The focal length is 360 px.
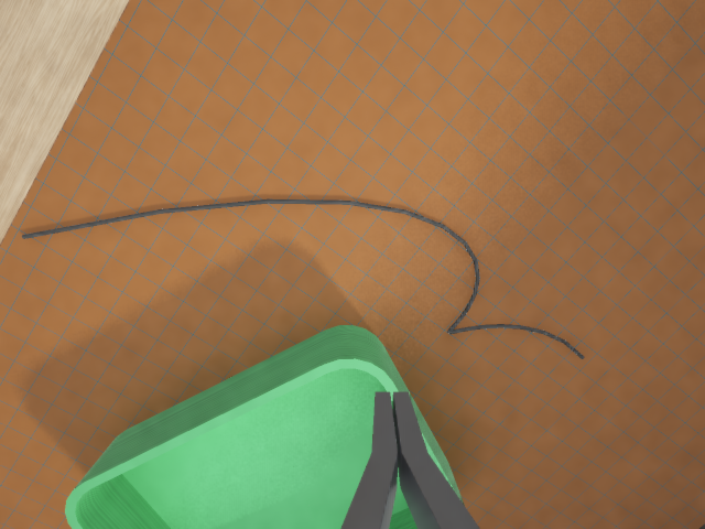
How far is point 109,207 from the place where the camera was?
25.8 cm

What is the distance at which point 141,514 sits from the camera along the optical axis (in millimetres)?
315

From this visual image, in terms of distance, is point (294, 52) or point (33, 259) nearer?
point (294, 52)

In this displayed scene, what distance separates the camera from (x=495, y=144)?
0.258 metres

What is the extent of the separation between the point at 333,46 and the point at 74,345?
0.301 metres

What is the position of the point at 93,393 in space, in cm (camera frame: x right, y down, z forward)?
(-21.7, 10.8, 29.7)

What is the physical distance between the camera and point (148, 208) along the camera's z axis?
25.9 centimetres

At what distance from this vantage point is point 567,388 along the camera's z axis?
0.316 m

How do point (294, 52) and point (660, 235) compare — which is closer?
point (294, 52)

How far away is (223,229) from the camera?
26.5 centimetres

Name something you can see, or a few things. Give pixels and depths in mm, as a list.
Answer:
- bin (257, 452): 316 mm

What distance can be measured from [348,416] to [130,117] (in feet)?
0.931

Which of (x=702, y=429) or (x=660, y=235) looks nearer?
(x=660, y=235)

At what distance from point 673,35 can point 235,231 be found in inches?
13.23

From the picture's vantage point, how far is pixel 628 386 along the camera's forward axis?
0.318 meters

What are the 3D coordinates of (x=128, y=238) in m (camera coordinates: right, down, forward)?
(-0.167, -0.019, 0.264)

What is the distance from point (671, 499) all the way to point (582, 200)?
0.330 meters

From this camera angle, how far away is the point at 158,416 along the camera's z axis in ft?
0.984
